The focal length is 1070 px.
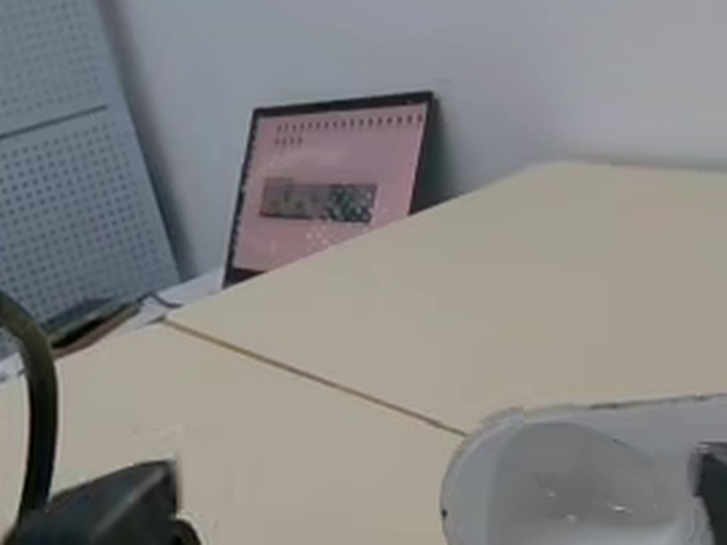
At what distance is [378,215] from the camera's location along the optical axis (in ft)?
3.195

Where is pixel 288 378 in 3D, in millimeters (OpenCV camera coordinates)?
(-42, 59, 582)

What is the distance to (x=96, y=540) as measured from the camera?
78mm

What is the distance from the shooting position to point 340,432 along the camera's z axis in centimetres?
50.2

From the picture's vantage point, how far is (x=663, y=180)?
79.2cm

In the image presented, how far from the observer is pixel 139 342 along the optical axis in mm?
691

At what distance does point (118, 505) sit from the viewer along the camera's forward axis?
3.30 inches

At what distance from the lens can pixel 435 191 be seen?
96.8 cm

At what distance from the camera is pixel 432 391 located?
526mm

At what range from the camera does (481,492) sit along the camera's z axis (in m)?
0.113

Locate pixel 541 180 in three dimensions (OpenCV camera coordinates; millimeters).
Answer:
(138, -71, 850)
